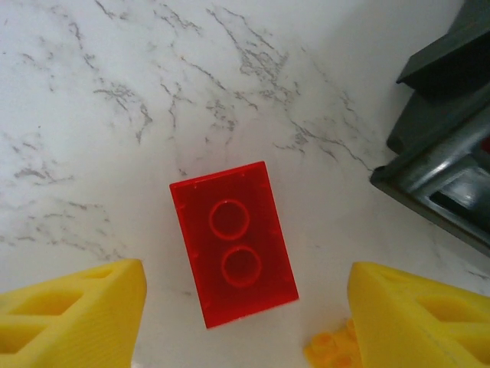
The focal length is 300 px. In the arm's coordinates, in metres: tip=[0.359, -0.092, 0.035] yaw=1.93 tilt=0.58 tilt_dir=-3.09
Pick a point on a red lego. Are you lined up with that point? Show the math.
Red lego: at (228, 220)
Going straight down, the gripper lands at: (245, 274)
Gap right in the image ≈ -0.006 m
Gap up in the image ≈ 0.017 m
Image right, in the arm's axes = (cos(yaw), sin(yaw)) = (cos(1.93), sin(1.93)) = (-0.352, 0.936)
Image up, in the arm's axes = (-sin(yaw), cos(yaw)) = (-0.936, -0.352)
Move = gap right × image right + gap up × image up = -0.006 × (-0.352, 0.936) + 0.017 × (-0.936, -0.352) = (-0.014, -0.012) m
Target = tip + move = (0.359, -0.092) + (-0.014, -0.012) = (0.345, -0.104) m
Length of the move = √((-0.014)² + (-0.012)²) = 0.018 m
Lined up (within 0.02 m)? 0.018 < 0.02, so yes
